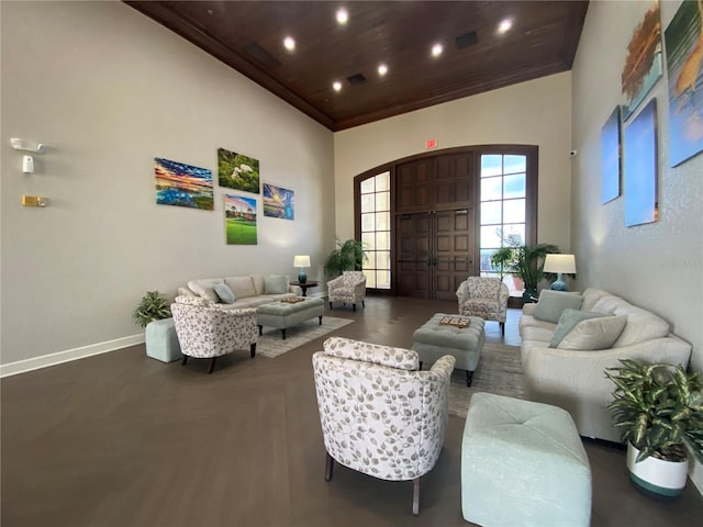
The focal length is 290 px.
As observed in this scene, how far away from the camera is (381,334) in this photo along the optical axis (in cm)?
441

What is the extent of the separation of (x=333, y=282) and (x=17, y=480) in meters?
5.12

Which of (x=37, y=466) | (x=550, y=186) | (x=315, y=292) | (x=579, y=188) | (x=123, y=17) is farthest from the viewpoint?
(x=315, y=292)

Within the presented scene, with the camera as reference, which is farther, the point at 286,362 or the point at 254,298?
the point at 254,298

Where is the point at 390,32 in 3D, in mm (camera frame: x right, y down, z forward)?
(640, -3796, 4770)

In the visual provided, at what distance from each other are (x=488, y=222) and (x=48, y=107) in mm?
7570

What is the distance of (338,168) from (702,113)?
774 centimetres

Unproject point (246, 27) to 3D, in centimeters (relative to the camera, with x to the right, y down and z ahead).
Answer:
(-169, -380, 468)

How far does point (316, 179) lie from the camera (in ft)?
26.4

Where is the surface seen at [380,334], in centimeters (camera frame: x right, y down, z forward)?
(44, 108, 441)

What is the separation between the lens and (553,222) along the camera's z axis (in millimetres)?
6059

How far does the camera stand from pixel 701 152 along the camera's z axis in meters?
1.67

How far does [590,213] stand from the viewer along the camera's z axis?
422 centimetres

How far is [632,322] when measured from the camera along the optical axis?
2.10 meters

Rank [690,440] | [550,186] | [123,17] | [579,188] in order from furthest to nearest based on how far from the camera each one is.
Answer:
[550,186] > [579,188] > [123,17] > [690,440]

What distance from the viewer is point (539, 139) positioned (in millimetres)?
6117

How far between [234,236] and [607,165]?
5783 millimetres

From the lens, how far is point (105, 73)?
387 centimetres

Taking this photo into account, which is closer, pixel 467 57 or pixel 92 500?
pixel 92 500

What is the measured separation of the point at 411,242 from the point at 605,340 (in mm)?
5884

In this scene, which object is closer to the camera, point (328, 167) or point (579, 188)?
point (579, 188)

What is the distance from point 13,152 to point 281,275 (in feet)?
14.2

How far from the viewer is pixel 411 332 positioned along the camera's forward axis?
4496mm
